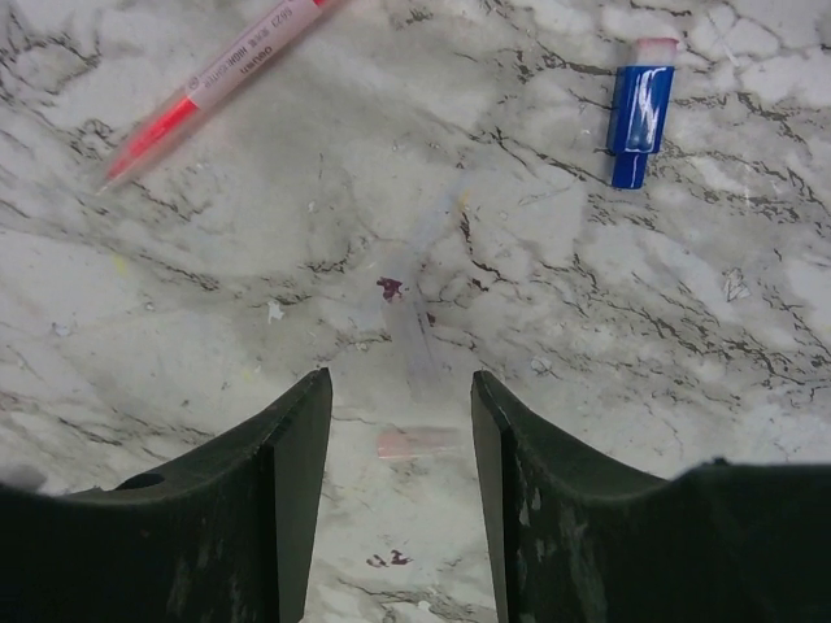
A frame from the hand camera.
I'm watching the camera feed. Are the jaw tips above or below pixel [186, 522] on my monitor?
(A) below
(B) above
B
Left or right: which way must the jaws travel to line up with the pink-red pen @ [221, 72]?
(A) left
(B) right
A
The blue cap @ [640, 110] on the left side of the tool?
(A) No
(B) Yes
A
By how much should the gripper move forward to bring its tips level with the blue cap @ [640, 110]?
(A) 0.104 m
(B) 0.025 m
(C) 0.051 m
C
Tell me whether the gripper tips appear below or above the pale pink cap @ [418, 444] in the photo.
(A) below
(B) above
B
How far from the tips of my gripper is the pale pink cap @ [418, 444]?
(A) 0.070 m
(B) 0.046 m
A
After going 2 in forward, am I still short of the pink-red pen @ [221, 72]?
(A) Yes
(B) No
A
